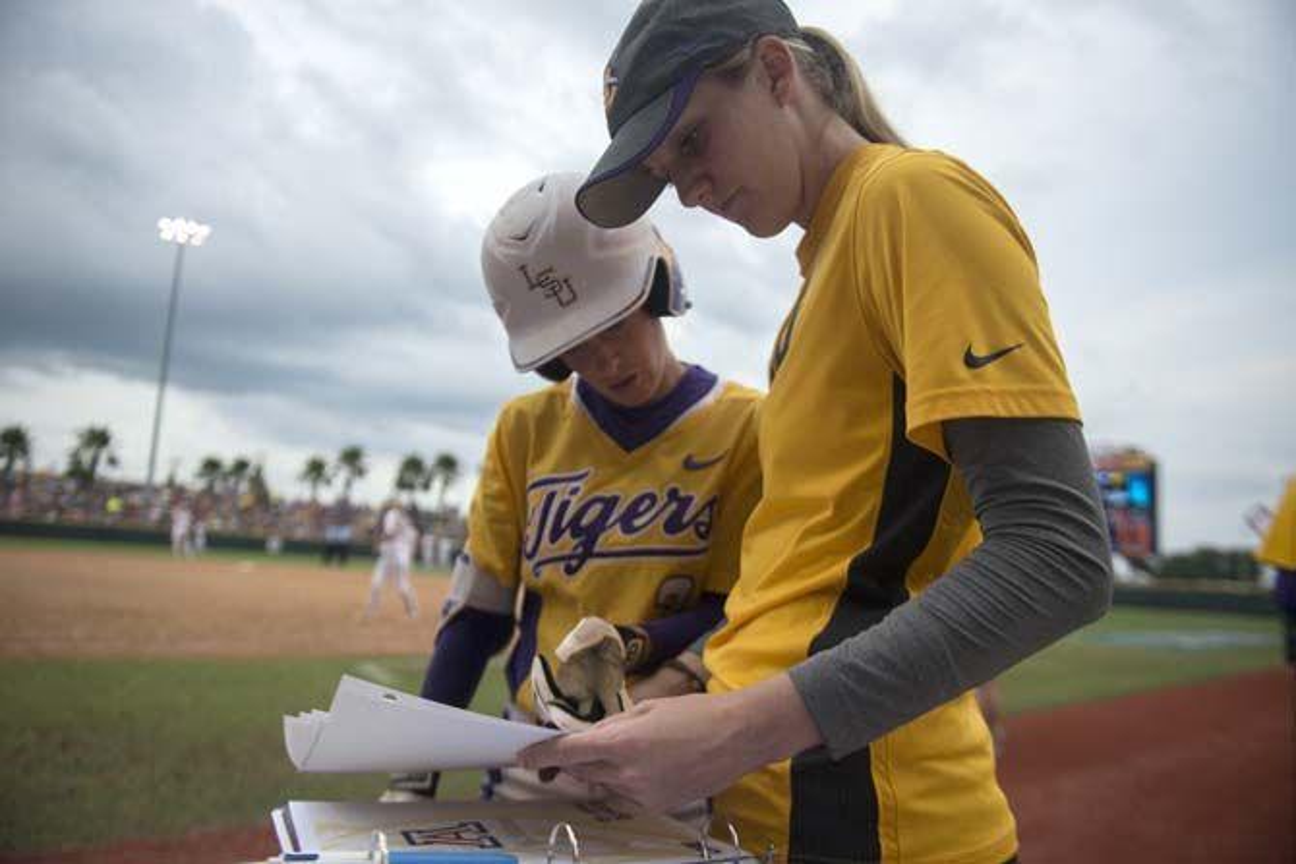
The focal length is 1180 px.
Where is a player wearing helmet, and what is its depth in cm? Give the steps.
Location: (596, 482)
Endpoints: (573, 795), (579, 180)
Apparent size = √((579 - 573)² + (795 - 180)²) = 615 px
Actual size ≈ 88.5 cm
Distance from the camera = focal length · actual size / apparent size = 1180 · 88.5 / 615 = 169.8 cm
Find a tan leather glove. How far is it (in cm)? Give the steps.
Location: (583, 677)
Endpoints: (556, 725), (612, 625)
Apparent size = √((612 - 556)² + (725 - 625)²) = 115 px
Actual size ≈ 12.3 cm
Distance from the camera = focal length · actual size / apparent size = 1180 · 12.3 / 115 = 126.2 cm
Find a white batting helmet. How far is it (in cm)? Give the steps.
Location: (571, 271)
Endpoints: (482, 261), (683, 285)
Apparent size = √((683 - 482)² + (285 - 261)²) = 202 px
Actual size ≈ 28.7 cm
Distance from the camera = focal length · actual size / apparent size = 1180 · 28.7 / 202 = 167.7 cm
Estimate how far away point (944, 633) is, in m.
1.015
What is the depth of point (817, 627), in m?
1.200
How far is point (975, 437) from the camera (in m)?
1.048
